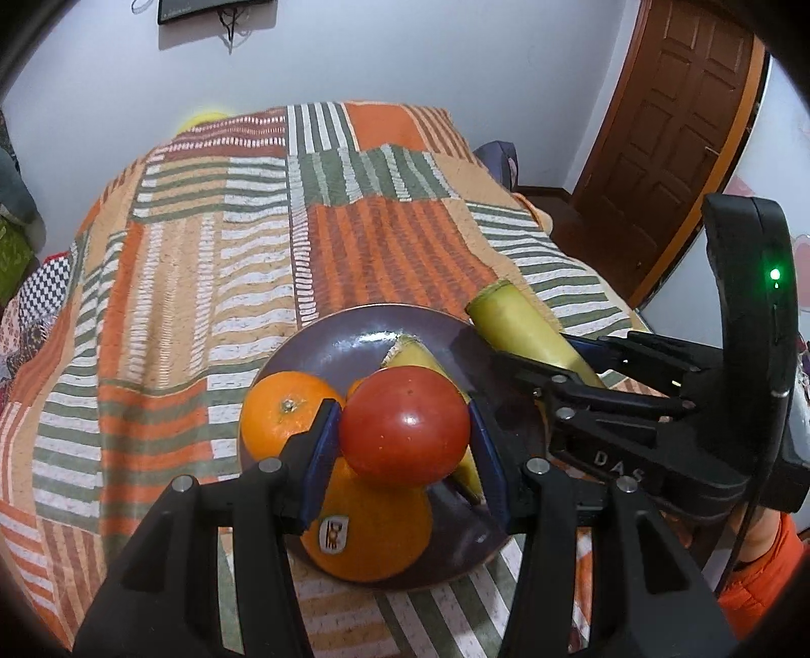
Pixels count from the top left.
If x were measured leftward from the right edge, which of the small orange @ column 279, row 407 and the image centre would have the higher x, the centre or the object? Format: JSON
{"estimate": "the object"}
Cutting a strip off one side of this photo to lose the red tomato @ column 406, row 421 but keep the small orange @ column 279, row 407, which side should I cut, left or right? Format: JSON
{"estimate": "right"}
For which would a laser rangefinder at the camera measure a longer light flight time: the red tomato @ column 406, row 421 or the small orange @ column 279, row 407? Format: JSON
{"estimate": "the small orange"}
